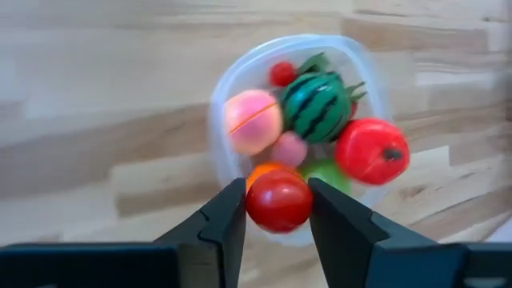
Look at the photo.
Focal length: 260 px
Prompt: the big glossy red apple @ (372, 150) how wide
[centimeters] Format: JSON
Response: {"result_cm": 5.8}

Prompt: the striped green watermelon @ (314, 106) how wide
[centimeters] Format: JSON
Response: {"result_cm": 5.8}

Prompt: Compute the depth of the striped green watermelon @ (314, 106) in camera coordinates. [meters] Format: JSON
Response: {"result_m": 0.209}

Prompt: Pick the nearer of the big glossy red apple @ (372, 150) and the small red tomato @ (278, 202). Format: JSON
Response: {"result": "small red tomato"}

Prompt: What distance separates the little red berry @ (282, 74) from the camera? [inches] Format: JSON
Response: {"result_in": 9.4}

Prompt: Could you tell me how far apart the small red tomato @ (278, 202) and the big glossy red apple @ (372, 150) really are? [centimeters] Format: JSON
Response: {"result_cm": 13.9}

